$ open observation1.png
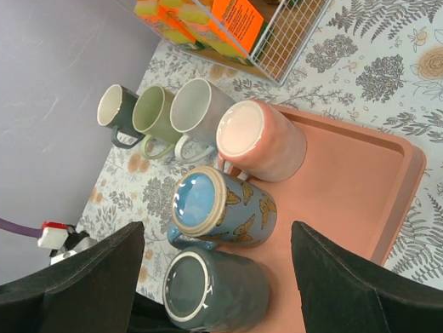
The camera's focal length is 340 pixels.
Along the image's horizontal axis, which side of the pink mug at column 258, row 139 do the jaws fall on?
left
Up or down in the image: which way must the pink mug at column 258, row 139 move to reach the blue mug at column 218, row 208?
down
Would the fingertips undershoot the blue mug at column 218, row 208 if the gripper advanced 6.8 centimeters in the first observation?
yes
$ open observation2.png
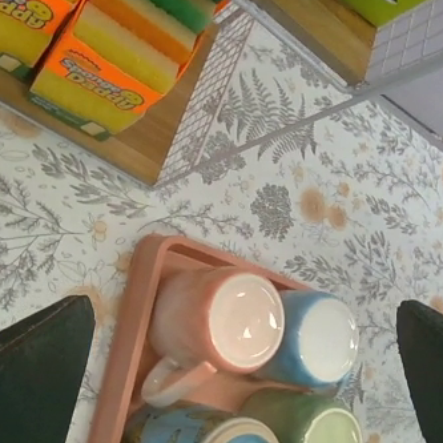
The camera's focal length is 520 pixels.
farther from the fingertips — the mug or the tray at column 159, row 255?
the tray
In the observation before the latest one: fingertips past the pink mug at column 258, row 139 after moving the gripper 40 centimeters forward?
yes
